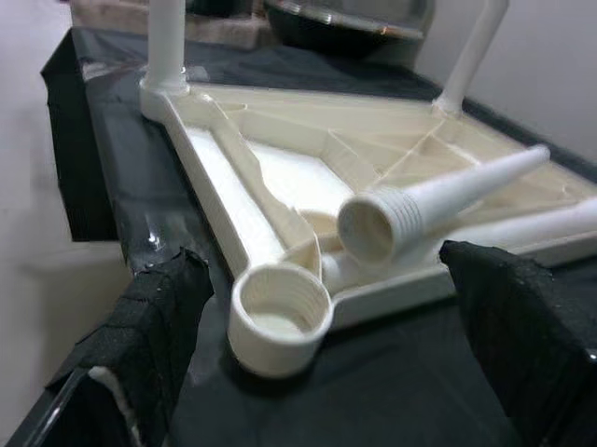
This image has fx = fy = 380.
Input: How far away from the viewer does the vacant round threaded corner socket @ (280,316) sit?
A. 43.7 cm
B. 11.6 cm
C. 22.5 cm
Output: C
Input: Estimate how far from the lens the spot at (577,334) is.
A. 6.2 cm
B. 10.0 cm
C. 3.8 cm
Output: A
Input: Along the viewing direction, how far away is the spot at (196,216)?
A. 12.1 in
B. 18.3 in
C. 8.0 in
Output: A
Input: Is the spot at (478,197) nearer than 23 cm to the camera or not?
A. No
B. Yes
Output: A
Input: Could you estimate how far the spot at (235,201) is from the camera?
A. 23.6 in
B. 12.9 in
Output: B
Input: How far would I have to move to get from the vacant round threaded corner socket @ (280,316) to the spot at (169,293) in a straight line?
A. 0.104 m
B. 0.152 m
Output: B
